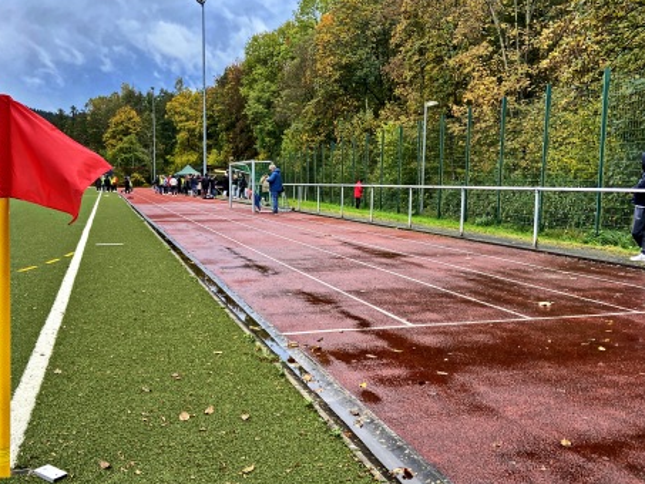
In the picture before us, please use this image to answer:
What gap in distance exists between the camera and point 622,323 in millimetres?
6550

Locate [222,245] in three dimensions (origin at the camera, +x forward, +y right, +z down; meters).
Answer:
(13.96, -2.14, 0.08)

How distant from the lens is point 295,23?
242ft

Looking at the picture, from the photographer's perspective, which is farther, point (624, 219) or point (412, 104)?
point (412, 104)

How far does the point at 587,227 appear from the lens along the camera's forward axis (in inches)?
573

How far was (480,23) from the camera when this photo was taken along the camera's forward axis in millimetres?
28648

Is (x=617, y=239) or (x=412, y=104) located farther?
(x=412, y=104)

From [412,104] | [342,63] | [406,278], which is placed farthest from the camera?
[342,63]

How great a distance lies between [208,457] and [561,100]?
51.3ft

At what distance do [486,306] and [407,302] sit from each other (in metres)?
0.86

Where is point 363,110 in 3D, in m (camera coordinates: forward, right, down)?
(46.77, 2.89, -9.30)

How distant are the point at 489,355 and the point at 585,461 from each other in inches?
78.8

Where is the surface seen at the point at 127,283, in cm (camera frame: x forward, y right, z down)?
(854, -258, 55)

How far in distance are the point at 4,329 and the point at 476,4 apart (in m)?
28.2

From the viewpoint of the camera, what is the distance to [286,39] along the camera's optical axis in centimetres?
7408

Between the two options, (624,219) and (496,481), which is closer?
(496,481)

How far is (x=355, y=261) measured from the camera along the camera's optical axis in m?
11.2

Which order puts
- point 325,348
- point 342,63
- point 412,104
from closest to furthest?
point 325,348 → point 412,104 → point 342,63

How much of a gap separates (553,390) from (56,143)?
3482mm

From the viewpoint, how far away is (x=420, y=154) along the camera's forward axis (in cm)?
2441

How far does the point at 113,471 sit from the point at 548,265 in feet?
30.0

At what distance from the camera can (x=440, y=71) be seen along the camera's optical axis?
33.7 m

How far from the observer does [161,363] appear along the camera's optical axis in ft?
15.9
